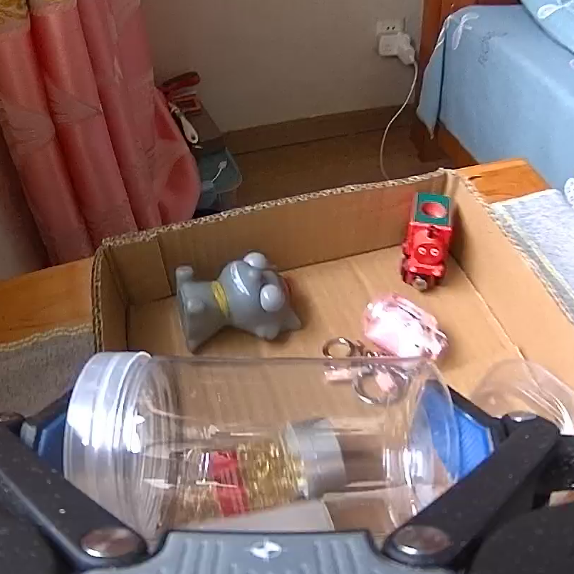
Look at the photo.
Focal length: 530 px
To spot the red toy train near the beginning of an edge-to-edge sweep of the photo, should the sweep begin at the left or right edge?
right

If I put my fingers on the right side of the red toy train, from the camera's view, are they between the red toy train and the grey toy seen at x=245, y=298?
no

